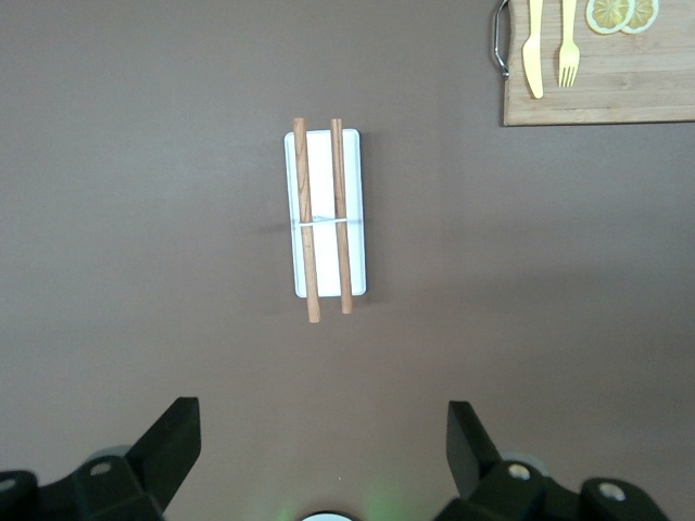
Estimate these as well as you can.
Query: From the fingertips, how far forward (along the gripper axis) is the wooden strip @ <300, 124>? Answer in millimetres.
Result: 324 millimetres
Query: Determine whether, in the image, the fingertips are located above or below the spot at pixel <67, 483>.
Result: above
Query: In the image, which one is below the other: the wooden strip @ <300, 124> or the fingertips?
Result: the fingertips
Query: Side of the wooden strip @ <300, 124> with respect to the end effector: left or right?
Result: left
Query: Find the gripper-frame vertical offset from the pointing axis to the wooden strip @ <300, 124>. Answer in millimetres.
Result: 192 millimetres up
